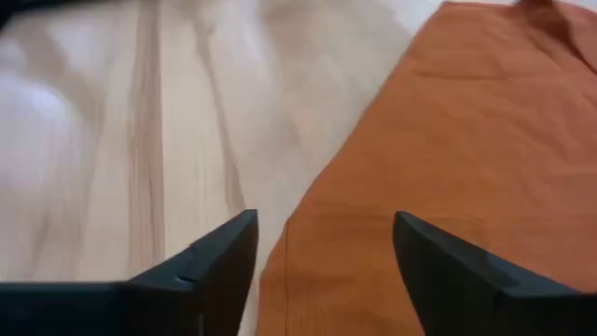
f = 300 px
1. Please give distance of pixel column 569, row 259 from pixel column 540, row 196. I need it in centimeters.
3.6 cm
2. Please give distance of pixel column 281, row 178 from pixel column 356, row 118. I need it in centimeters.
7.4 cm
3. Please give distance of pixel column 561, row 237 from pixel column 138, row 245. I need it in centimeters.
22.2 cm
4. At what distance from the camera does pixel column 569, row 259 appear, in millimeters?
142 mm
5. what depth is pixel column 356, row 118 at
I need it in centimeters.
21.9 cm
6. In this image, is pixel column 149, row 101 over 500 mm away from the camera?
No
